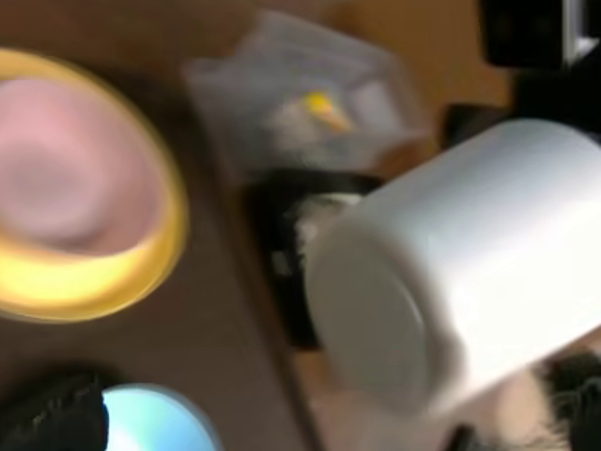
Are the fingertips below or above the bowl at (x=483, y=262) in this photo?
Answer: Below.
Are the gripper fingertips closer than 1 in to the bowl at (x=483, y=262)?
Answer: Nope.
